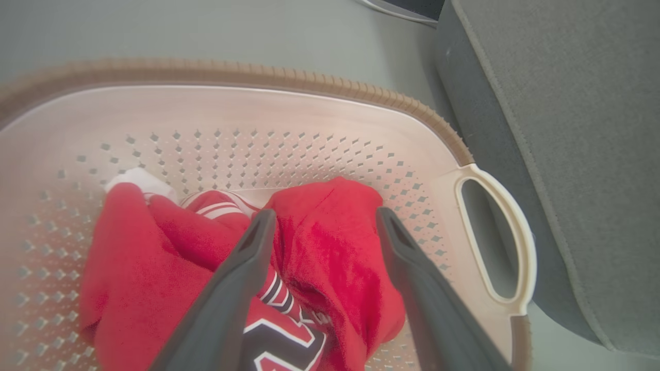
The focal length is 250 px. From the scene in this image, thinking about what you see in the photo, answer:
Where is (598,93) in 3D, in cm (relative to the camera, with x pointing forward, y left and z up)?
(23.4, -26.4, 10.1)

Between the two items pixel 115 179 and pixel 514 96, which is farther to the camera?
pixel 514 96

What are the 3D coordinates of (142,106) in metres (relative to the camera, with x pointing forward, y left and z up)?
(0.145, 0.112, 0.053)

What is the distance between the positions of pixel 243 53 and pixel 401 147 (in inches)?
10.49

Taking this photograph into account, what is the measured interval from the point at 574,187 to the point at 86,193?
1.398 ft

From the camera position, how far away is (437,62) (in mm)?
387

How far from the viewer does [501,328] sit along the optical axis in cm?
16.2

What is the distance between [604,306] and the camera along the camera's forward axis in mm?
247

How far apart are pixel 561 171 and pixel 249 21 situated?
1.459 ft

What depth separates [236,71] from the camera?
0.15m

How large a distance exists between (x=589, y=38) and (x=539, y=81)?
0.179 feet

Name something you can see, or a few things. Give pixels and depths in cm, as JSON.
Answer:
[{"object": "sofa", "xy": [567, 129], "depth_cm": 25.8}]

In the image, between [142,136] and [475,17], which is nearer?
[142,136]

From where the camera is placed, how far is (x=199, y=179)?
22.4 centimetres

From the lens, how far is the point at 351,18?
0.48 metres

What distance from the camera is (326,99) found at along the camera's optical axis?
18.4 cm

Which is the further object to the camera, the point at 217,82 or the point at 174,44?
the point at 174,44

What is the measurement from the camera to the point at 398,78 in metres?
0.46
